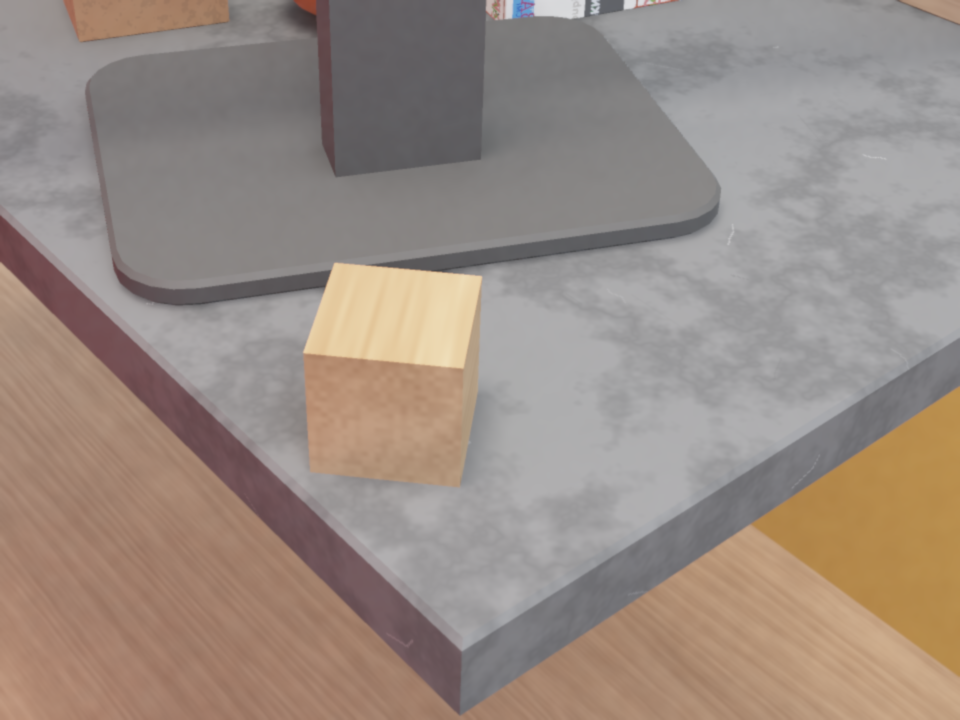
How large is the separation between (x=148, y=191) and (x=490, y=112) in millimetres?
138

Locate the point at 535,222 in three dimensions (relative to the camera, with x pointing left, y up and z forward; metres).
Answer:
(-0.019, 0.048, 0.510)

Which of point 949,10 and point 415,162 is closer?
point 415,162

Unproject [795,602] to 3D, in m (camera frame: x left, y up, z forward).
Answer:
(-0.322, -0.248, 1.491)

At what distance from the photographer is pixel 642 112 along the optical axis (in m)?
0.575

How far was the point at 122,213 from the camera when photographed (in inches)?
19.94

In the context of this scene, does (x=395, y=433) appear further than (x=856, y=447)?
No

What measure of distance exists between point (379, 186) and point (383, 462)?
14.4cm

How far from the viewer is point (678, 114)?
595 mm

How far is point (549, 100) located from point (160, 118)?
15.2 centimetres

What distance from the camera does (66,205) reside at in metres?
0.528

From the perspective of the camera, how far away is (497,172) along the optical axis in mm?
536

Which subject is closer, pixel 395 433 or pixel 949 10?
pixel 395 433

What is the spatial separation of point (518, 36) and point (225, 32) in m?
0.130

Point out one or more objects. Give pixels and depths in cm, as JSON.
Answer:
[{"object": "block", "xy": [393, 374], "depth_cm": 39.4}]

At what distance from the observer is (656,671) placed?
141.5cm

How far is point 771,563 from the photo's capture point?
5.032 ft

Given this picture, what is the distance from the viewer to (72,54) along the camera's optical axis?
0.621 metres
